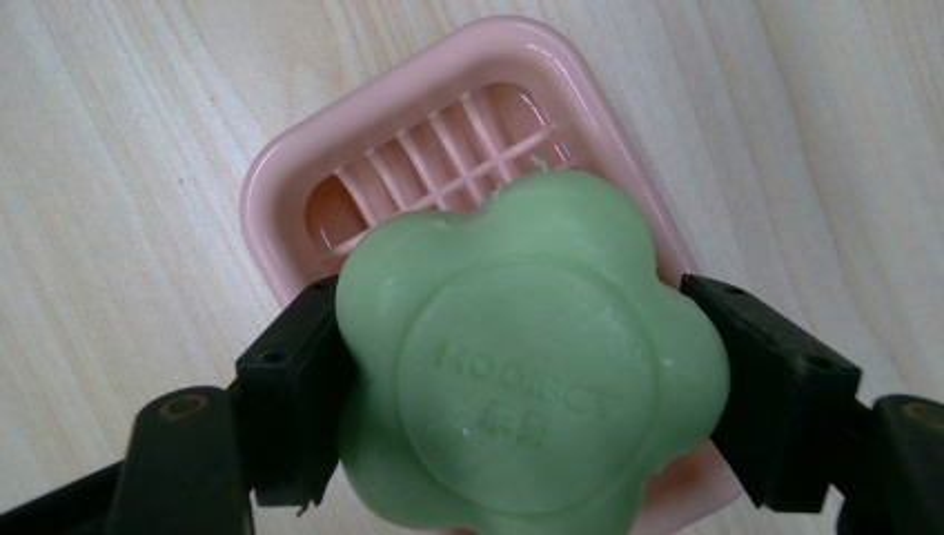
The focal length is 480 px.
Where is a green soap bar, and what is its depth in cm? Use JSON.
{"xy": [542, 362], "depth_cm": 6.6}
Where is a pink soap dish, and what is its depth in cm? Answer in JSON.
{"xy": [490, 110], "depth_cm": 12.4}
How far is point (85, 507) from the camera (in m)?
0.060
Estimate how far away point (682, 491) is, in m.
0.108
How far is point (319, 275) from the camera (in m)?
0.114
